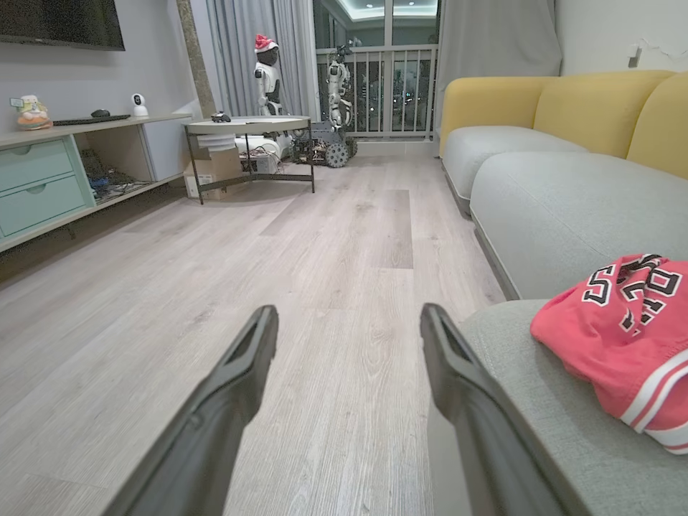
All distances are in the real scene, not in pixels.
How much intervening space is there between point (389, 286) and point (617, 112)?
1285 millimetres

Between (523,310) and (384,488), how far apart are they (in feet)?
1.304

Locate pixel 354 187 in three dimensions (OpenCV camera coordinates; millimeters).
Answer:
(79, -494, 2553)

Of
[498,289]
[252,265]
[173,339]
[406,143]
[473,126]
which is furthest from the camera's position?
[406,143]

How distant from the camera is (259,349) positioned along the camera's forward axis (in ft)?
0.340

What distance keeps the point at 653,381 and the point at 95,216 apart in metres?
2.627

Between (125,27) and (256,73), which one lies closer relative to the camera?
(125,27)

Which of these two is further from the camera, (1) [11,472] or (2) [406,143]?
(2) [406,143]

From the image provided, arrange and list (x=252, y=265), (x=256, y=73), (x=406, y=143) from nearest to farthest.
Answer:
(x=252, y=265) < (x=256, y=73) < (x=406, y=143)

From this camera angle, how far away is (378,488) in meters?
0.620

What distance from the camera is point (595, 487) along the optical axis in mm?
256

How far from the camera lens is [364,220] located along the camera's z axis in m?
1.894

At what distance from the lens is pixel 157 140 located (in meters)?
2.103

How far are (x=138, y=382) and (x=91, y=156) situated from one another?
178.9 cm

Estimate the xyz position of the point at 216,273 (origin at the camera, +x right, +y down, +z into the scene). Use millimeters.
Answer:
(-493, 63, 1398)

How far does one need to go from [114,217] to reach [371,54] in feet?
9.536

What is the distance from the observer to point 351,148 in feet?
11.758

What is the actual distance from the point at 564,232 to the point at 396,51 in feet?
11.451

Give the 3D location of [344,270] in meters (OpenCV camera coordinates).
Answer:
(0.005, 0.049, 1.385)

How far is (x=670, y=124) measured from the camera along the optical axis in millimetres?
1237

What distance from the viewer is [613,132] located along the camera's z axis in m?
1.550

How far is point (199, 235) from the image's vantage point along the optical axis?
5.886 feet

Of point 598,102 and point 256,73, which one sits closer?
point 598,102
